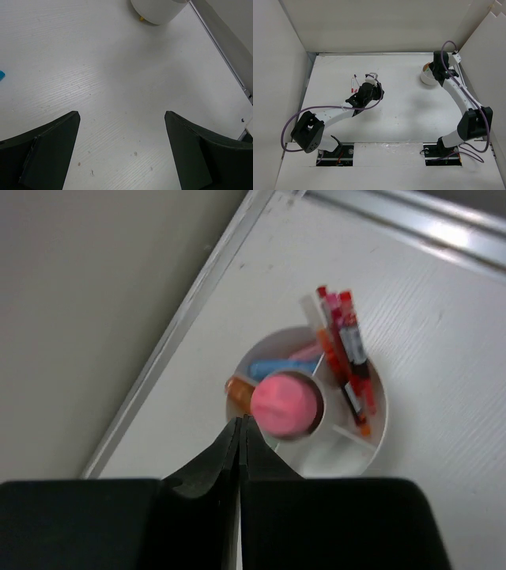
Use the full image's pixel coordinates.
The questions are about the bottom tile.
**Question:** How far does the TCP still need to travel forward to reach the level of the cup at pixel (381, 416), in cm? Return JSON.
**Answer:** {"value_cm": 5.8}

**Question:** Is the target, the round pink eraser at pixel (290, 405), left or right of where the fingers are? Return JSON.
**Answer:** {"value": "right"}

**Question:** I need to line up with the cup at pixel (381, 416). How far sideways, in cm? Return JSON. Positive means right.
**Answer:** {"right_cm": 10.7}

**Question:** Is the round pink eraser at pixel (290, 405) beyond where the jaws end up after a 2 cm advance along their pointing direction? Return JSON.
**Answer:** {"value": true}

